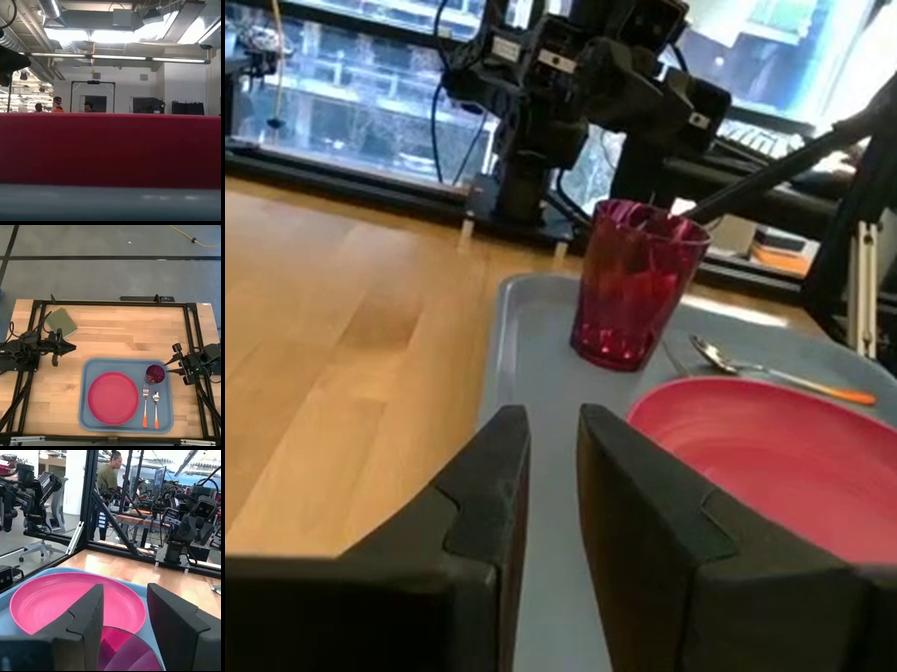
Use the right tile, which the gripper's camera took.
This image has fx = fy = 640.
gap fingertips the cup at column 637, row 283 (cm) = 37
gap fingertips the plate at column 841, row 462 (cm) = 40
